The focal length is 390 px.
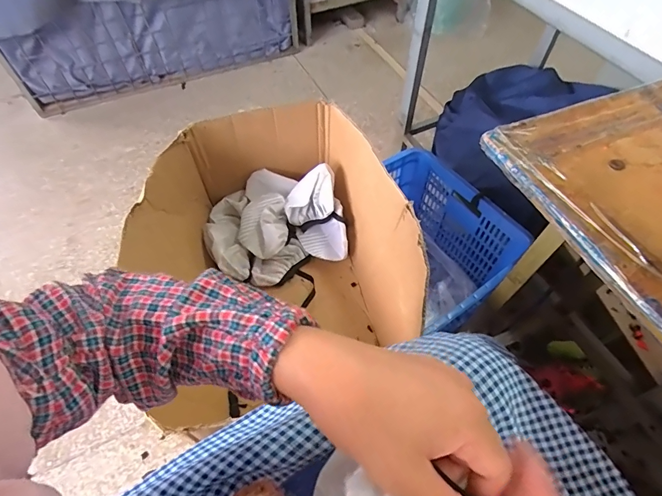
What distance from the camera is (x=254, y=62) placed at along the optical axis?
1.929 metres

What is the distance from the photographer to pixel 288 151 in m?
0.849

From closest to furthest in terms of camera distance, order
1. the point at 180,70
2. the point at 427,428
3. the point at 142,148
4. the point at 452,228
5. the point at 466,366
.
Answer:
the point at 427,428
the point at 466,366
the point at 452,228
the point at 142,148
the point at 180,70

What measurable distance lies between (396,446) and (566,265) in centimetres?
83.1

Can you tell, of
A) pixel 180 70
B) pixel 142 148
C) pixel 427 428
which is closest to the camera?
pixel 427 428

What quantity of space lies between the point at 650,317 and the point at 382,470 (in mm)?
240

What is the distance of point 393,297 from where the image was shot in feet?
2.335

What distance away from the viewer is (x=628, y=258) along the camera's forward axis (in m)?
0.317

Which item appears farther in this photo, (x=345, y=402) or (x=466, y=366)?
(x=466, y=366)

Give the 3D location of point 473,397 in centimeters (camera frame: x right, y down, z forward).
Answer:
(7.3, 7.7, 19.8)

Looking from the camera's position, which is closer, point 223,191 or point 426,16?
point 223,191

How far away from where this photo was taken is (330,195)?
80.8cm

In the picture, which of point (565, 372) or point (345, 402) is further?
point (565, 372)

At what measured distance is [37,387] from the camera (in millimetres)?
228

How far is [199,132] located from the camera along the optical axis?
2.396 ft

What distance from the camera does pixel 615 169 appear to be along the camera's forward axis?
14.83 inches

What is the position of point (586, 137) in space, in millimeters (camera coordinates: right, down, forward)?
(268, -115, 403)

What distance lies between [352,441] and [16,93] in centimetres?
230.7

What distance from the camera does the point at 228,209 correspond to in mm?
861

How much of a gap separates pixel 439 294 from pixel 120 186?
1.186 meters

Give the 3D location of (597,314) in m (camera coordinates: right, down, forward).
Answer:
(0.766, 0.190, 1.106)

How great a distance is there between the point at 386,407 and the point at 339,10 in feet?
7.609

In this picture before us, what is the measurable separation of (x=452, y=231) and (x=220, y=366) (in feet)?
3.218
